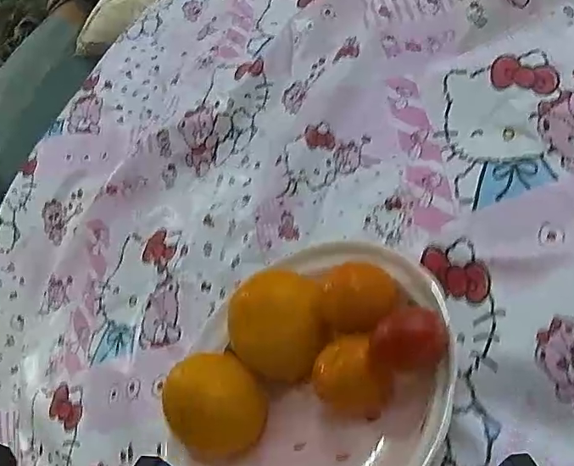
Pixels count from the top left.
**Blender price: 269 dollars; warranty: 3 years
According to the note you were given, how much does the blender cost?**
The blender costs 269 dollars.

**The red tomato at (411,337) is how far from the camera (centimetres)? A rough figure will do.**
around 23 centimeters

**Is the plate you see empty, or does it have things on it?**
The plate has several round orange items and one red item on it.

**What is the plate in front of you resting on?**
The plate is resting on a cloth printed with cartoon cats and red bows.

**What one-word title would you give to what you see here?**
Fruit

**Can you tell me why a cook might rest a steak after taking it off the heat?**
Resting a steak helps it keep more of its juices when it is cut.

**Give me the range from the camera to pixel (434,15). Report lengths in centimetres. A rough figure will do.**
around 40 centimeters

